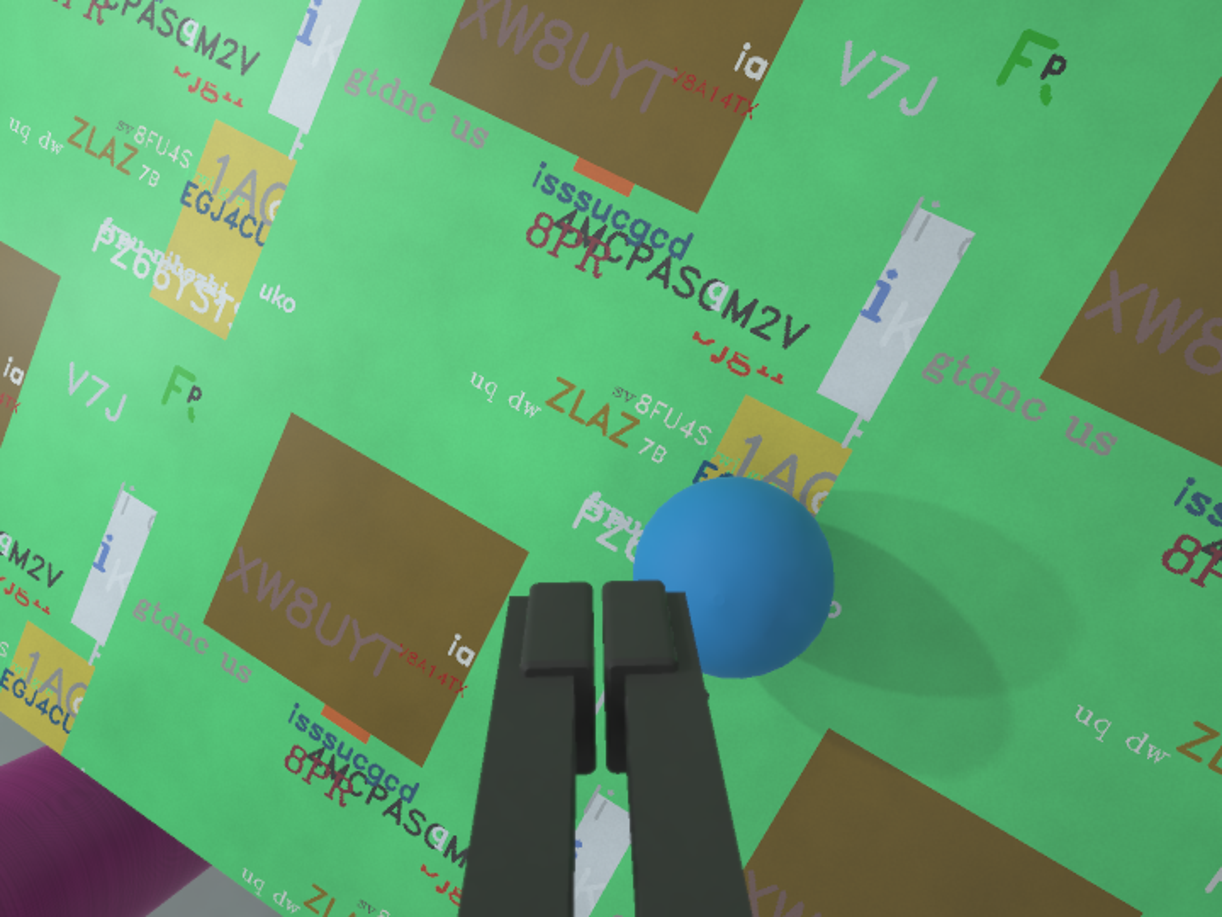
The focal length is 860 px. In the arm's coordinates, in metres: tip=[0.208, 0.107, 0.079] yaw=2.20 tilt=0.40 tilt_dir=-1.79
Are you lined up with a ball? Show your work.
Ball: pixel (740, 573)
Going straight down, the gripper lands at: (715, 510)
Error right in the picture ≈ 0.007 m
Error up in the picture ≈ -0.013 m
Picture right, in the arm's axes = (cos(yaw), sin(yaw)) = (cos(2.20), sin(2.20)) = (-0.589, 0.808)
Picture up, in the arm's axes = (-sin(yaw), cos(yaw)) = (-0.808, -0.589)
Move = error right × picture right + error up × picture up = 0.007 × (-0.589, 0.808) + (-0.013) × (-0.808, -0.589) = (0.006, 0.013) m
Target = tip + move = (0.208, 0.107) + (0.006, 0.013) = (0.214, 0.120) m
Length of the move = √(0.006² + 0.013²) = 0.014 m
Lined up (within 0.02 m)? 0.014 < 0.02, so yes
